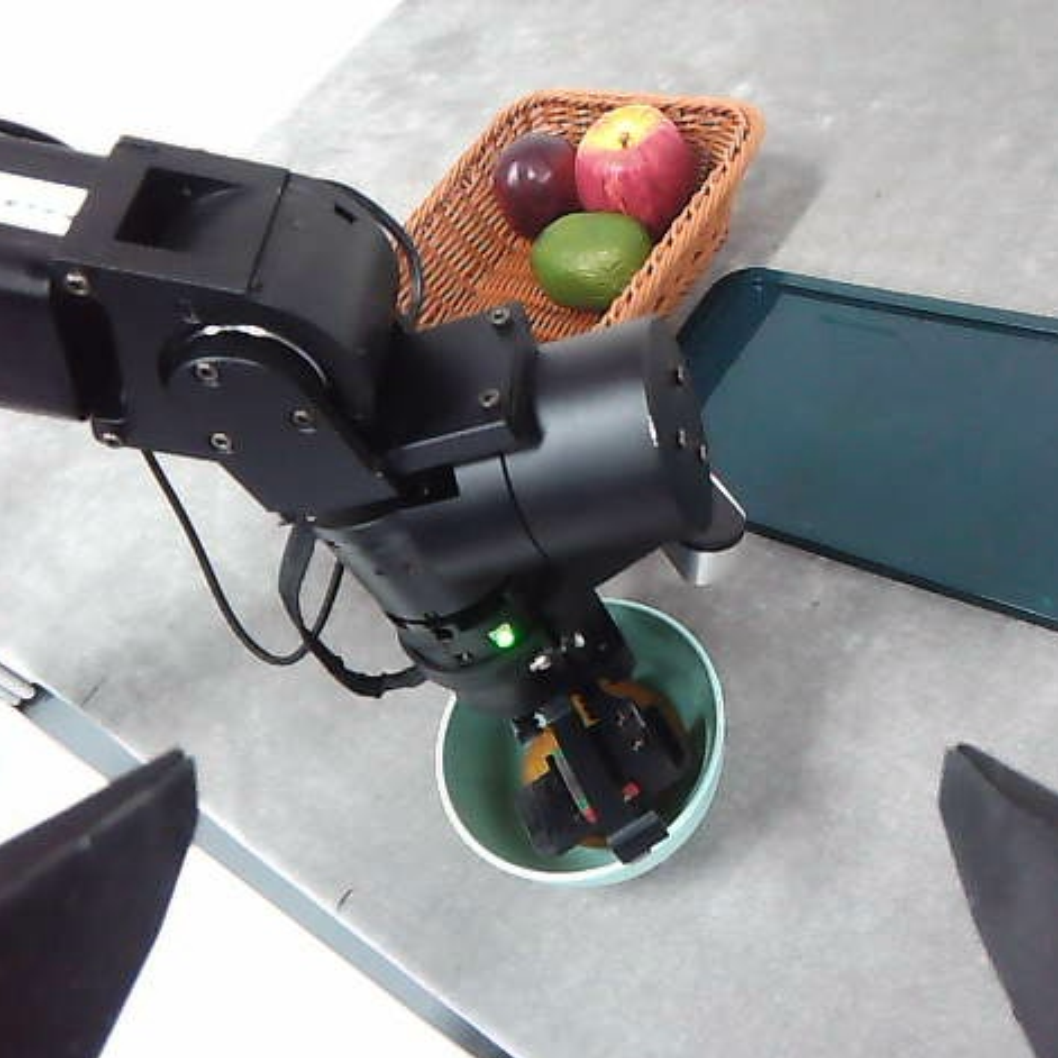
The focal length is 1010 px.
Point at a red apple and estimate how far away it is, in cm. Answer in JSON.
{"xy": [632, 158], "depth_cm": 57.1}
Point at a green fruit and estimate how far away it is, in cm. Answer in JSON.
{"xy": [587, 257], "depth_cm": 56.3}
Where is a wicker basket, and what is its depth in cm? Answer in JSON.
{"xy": [477, 259], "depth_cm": 65.2}
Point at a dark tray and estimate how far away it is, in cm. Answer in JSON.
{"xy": [991, 459], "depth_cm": 46.9}
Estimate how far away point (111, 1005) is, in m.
0.105
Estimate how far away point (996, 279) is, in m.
0.533
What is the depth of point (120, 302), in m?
0.220
